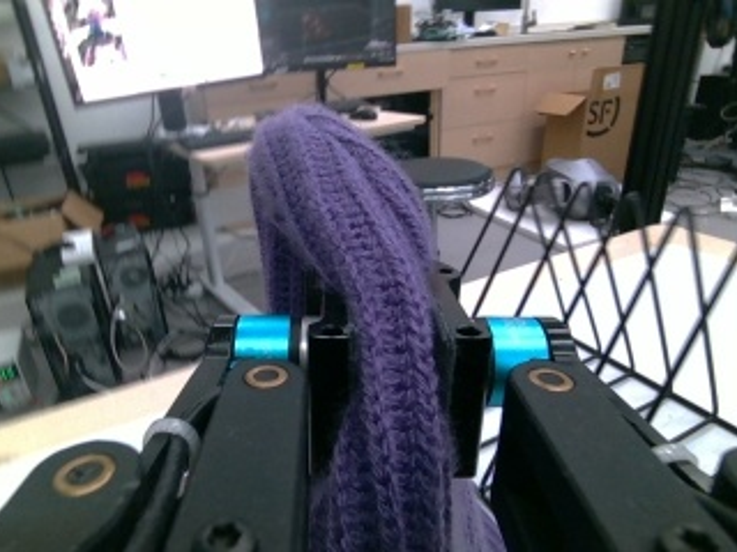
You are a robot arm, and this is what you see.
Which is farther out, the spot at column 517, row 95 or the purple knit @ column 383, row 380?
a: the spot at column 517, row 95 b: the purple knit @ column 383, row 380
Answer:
a
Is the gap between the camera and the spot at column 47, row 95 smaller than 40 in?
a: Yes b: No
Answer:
b
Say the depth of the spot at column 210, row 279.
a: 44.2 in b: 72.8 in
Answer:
b
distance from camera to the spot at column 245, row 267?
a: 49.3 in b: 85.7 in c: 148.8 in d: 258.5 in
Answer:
b
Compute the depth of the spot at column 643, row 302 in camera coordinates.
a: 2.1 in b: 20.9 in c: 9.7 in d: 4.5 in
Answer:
b
